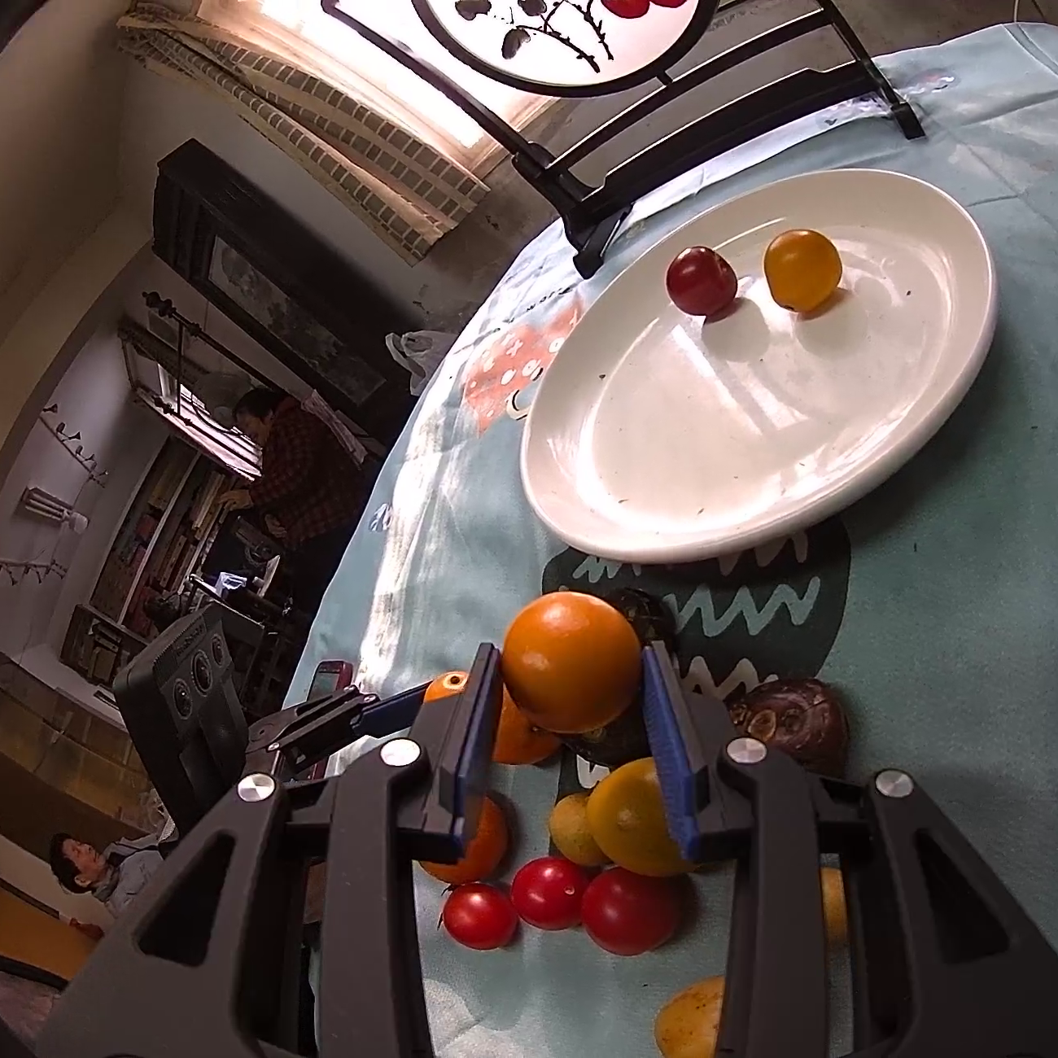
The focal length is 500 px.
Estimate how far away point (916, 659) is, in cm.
11.6
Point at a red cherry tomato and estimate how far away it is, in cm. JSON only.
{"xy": [629, 912], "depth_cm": 11.3}
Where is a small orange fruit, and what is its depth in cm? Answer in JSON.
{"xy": [570, 659], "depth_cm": 10.8}
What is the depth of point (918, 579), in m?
0.126
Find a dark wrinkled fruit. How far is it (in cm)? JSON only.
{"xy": [801, 718], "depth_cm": 11.8}
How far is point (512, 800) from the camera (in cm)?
19.7
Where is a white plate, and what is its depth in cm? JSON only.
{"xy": [674, 435], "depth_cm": 23.4}
